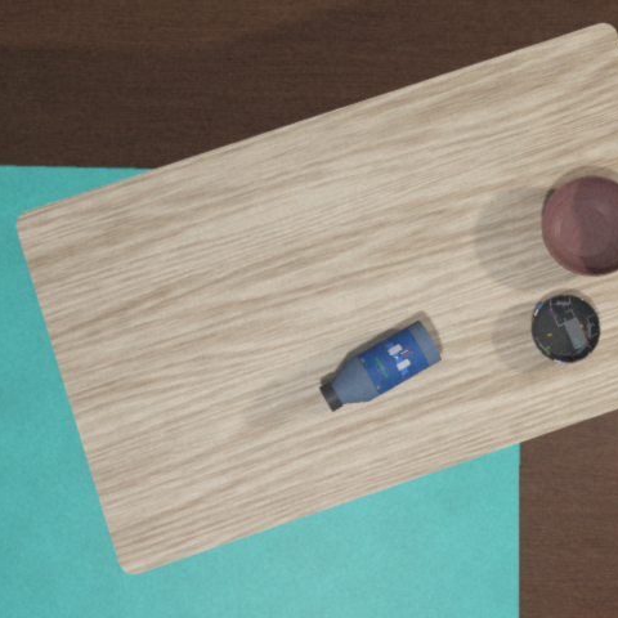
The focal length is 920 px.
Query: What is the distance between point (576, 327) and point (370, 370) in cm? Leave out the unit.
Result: 23.1
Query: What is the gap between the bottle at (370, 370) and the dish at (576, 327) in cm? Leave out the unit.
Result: 10.0
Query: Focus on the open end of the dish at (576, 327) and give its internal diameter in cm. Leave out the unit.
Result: 7.0
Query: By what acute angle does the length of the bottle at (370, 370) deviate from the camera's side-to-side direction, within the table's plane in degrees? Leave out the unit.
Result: 29
